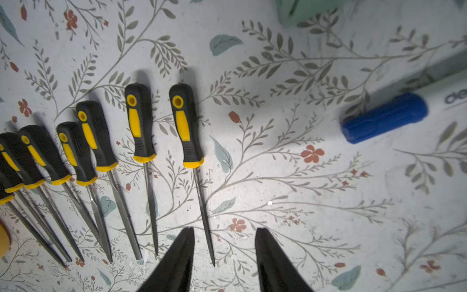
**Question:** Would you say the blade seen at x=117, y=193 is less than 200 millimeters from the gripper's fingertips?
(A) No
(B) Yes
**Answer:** B

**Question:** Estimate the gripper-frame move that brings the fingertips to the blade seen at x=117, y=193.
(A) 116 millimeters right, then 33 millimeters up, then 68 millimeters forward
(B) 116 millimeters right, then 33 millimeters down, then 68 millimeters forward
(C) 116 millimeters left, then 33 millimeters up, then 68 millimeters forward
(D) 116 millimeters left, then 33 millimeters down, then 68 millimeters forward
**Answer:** D

